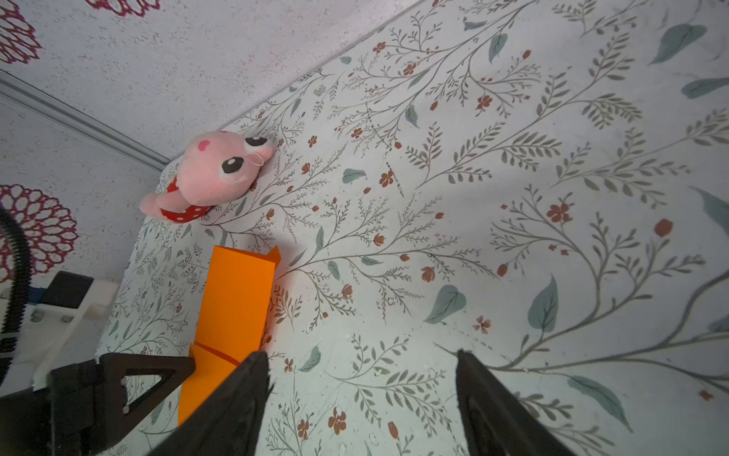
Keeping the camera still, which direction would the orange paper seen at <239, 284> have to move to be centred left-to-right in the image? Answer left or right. right
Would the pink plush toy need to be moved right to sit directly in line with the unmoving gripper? yes
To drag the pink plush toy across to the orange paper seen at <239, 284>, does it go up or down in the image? down
